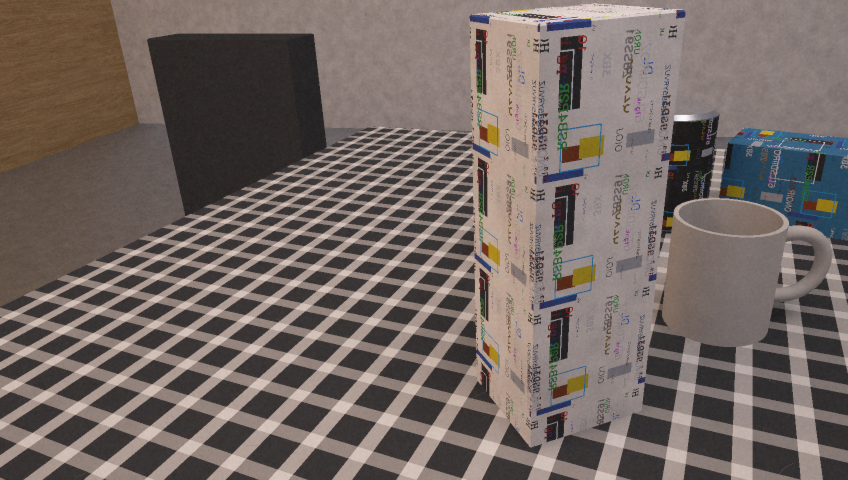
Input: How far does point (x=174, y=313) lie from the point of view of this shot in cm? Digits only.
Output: 49.5
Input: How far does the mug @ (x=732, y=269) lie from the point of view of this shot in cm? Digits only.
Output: 39.5
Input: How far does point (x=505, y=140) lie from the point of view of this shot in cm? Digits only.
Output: 29.9
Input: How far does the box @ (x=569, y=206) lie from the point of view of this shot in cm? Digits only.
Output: 29.1
